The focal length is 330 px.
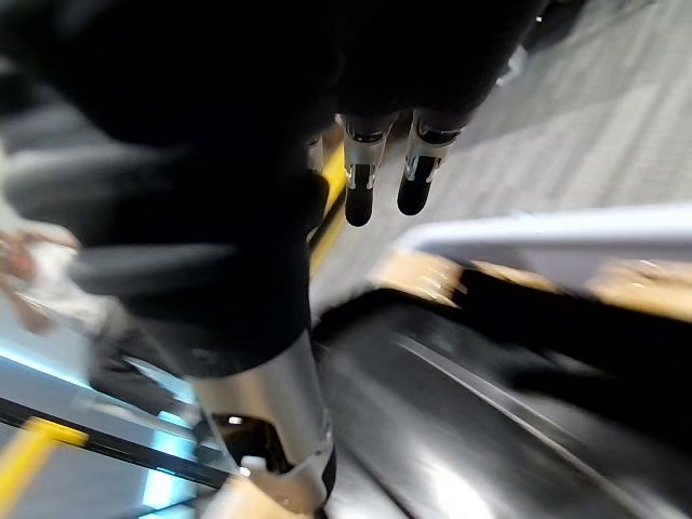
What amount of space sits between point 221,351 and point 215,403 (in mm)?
17

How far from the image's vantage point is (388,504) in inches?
5.72

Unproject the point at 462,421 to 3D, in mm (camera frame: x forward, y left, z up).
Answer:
(141, -54, -65)

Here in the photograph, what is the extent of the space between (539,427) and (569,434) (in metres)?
0.010

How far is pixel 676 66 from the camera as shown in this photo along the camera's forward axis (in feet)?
2.246

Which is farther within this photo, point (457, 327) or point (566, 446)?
point (457, 327)

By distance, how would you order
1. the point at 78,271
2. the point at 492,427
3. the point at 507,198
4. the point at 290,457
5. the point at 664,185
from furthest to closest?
the point at 507,198
the point at 664,185
the point at 492,427
the point at 290,457
the point at 78,271

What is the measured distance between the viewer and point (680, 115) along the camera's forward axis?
626 mm

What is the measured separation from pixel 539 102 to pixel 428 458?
122.0cm

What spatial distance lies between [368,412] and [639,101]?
0.981m

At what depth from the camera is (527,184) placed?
0.877 meters

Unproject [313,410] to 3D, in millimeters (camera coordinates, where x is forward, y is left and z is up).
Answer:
(83, 6, -36)

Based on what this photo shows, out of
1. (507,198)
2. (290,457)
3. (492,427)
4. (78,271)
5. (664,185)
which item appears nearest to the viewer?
(78,271)

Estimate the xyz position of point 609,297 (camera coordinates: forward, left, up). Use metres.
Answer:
(0.126, -0.106, -0.011)

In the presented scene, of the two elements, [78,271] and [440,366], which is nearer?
[78,271]

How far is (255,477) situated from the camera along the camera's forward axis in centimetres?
9.0

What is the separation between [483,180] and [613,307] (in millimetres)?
1033

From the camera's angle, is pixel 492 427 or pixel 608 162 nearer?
pixel 492 427

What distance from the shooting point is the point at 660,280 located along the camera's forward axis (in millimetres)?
114

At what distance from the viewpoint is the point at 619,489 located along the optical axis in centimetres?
9.6

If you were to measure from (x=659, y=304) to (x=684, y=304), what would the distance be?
0.010 metres

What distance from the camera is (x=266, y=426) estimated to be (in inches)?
3.07

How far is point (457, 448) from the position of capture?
0.135m
